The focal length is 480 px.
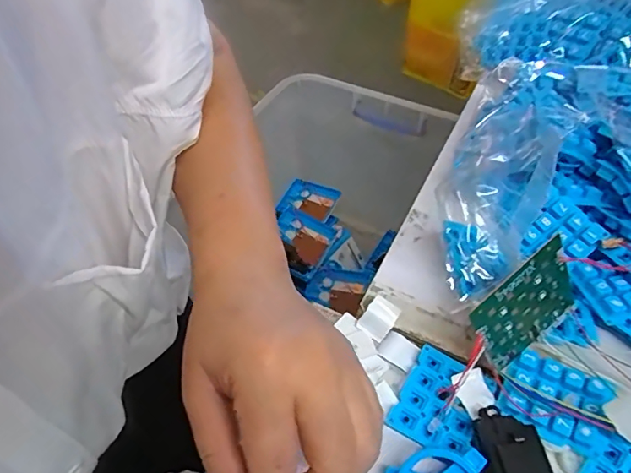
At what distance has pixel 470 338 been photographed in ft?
1.073

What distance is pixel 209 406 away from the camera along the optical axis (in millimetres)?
221

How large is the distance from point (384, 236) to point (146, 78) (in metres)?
1.009

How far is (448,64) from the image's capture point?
1645 millimetres

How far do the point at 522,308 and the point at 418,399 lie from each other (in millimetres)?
85

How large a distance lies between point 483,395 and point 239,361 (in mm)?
177

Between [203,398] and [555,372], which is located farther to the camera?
[555,372]

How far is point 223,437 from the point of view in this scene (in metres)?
0.217

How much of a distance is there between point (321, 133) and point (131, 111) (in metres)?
1.025

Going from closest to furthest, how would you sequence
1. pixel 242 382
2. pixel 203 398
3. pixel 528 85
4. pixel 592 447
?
pixel 242 382
pixel 203 398
pixel 592 447
pixel 528 85

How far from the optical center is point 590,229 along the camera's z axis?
34.7 centimetres

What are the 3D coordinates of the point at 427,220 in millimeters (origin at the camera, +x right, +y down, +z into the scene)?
(92, -13, 399)

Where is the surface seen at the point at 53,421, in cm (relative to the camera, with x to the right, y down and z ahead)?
(-12.3, 8.6, 22.2)

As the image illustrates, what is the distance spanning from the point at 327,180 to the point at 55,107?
3.652 ft

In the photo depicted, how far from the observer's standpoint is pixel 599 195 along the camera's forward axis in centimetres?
36.4

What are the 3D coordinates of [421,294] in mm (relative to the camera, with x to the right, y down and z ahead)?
(76, 42, 349)

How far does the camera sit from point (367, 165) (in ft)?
4.084

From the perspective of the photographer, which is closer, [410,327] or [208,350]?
[208,350]

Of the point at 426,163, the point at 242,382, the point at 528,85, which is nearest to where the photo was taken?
the point at 242,382

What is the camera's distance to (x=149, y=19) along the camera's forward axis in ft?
0.883

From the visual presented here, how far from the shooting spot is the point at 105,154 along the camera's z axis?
0.879 feet

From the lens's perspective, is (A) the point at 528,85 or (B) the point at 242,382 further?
(A) the point at 528,85

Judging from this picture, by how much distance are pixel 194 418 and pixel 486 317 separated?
0.169 m
